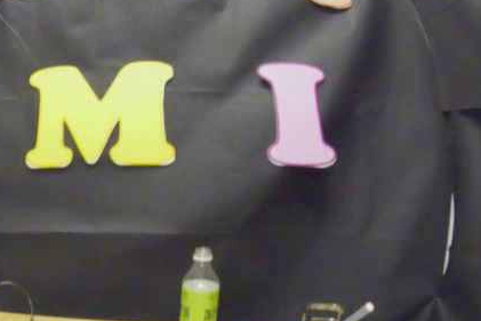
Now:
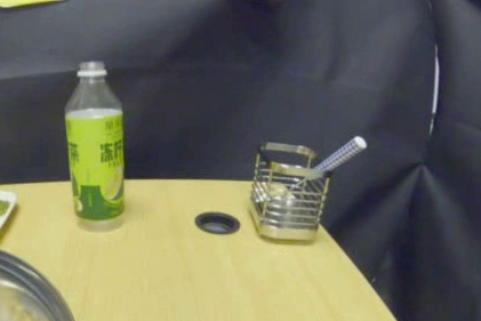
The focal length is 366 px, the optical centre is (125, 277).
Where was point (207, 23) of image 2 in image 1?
[273, 192]
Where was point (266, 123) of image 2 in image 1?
[313, 276]
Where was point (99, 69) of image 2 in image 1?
[208, 255]
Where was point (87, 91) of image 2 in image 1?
[198, 270]
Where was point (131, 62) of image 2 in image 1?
[217, 229]
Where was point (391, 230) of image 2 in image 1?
out of view
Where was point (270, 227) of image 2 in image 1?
out of view
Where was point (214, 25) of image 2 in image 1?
[278, 194]
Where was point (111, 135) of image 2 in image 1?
[212, 303]
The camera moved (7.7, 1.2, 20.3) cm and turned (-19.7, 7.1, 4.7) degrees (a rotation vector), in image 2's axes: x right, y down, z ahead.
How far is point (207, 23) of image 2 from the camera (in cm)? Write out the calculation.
Same point in image 1: (273, 192)
Lens distortion: too large to triangulate
Depth by eye ≈ 48.3 cm
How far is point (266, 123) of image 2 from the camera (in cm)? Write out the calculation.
Same point in image 1: (313, 276)
Lens distortion: too large to triangulate
Depth by eye ≈ 59.9 cm
